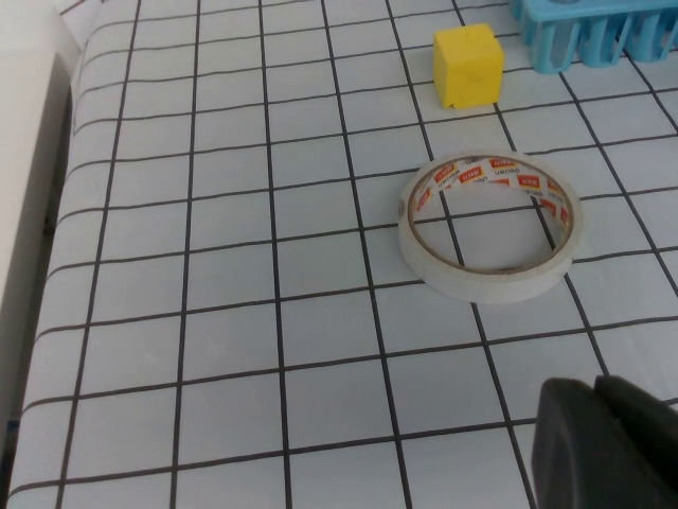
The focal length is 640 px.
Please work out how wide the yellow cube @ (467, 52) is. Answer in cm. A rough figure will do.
5
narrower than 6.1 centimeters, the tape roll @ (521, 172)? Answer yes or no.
No.
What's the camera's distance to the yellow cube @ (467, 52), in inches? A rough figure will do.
16
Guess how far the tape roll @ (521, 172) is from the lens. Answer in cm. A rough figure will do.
37
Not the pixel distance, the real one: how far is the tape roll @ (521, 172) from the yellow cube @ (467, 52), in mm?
92
